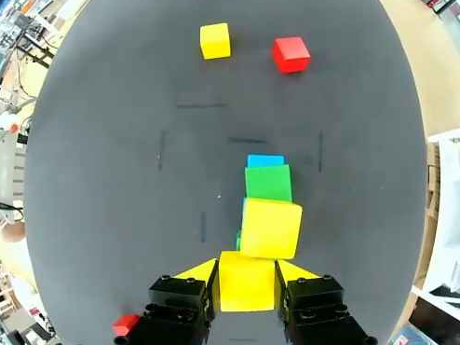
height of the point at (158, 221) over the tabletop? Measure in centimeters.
0.0 cm
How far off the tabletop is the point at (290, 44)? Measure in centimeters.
2.9 cm
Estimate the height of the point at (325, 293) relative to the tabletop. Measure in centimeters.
12.7 cm
